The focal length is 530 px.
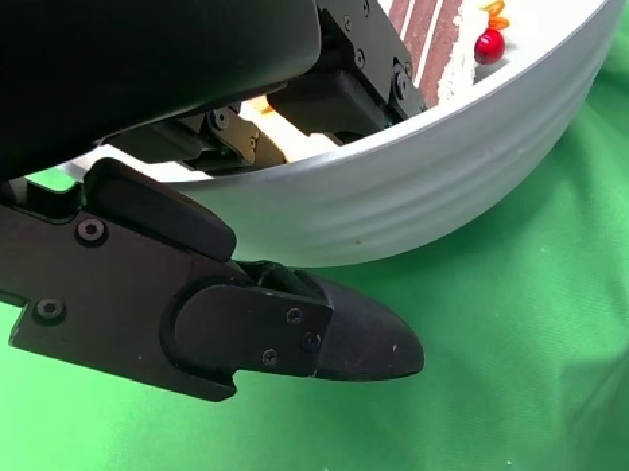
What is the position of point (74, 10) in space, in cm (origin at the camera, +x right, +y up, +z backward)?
(-2.9, 2.8, -6.4)

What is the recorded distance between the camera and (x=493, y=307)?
0.178 m

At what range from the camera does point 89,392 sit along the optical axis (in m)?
0.219

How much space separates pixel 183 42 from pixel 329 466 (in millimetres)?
141

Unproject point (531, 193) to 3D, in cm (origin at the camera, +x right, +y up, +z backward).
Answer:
(8.2, 1.6, -19.5)

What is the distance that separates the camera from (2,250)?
0.085 meters

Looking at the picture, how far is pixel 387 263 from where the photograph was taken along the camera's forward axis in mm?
202

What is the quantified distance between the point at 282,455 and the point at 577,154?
0.153 meters

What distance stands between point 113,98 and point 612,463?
7.04 inches

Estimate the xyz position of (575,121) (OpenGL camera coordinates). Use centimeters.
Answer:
(10.4, 4.5, -20.4)

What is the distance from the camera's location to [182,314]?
0.330 feet

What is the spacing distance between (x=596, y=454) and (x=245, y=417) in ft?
0.378

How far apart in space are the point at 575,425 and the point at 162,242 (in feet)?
0.449

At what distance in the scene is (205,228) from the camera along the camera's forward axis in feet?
0.346

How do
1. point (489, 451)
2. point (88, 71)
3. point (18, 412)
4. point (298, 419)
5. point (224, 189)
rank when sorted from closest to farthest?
point (88, 71) < point (224, 189) < point (489, 451) < point (298, 419) < point (18, 412)

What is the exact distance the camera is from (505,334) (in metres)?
0.172

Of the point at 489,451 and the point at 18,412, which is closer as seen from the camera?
the point at 489,451

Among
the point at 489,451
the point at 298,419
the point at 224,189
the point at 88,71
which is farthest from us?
the point at 298,419

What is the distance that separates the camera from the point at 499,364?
6.64 inches

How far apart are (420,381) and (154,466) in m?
0.099

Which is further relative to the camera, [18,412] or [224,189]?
[18,412]

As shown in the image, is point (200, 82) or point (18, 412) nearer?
point (200, 82)

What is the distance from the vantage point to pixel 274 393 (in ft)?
0.623
